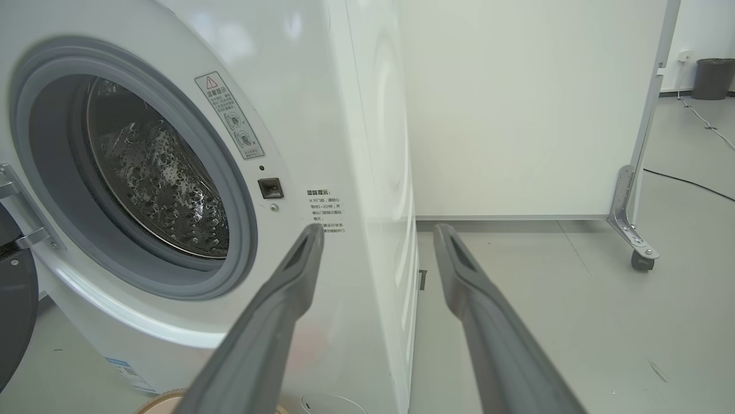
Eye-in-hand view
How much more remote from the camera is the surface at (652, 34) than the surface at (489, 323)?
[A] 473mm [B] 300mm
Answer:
[A]
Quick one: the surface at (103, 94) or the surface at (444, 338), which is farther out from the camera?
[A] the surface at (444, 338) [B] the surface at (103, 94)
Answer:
[A]
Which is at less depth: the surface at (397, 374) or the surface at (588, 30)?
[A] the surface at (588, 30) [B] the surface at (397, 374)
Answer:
[B]
